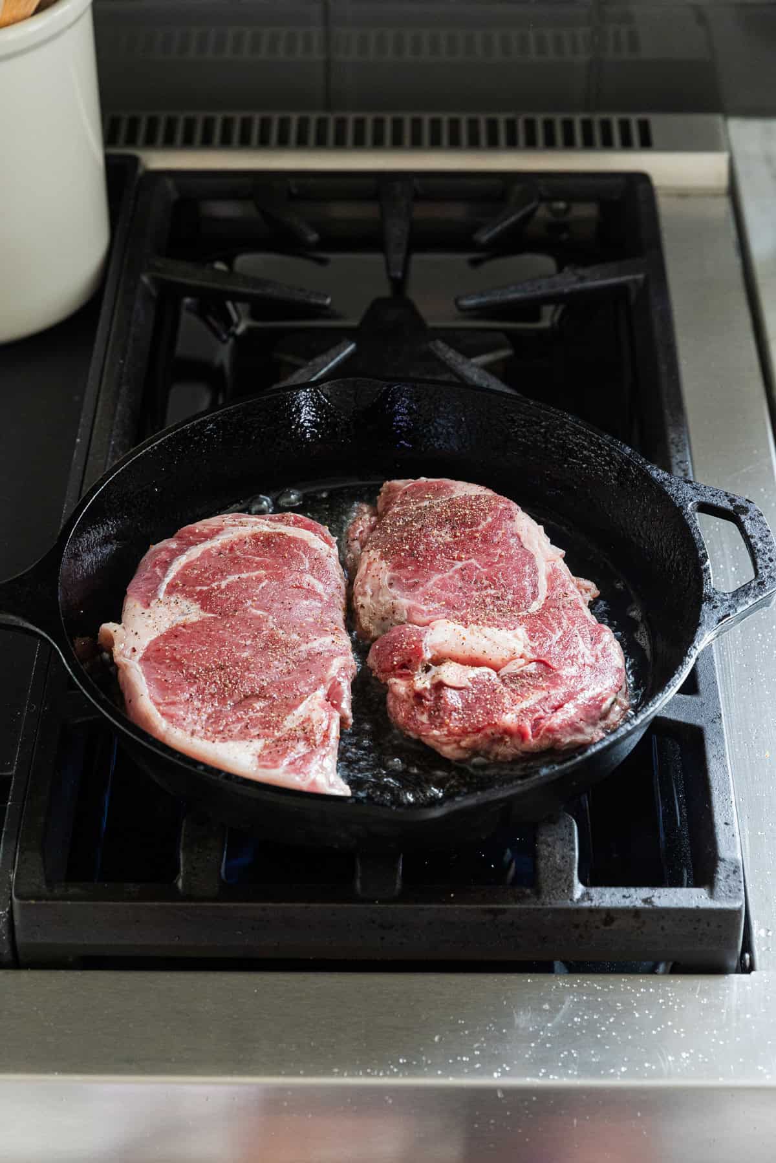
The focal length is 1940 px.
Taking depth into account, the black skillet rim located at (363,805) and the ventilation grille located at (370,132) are 0.58 meters apart.
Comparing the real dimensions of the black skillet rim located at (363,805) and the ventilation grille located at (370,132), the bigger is the ventilation grille.
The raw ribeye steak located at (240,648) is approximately 0.12 meters in width.
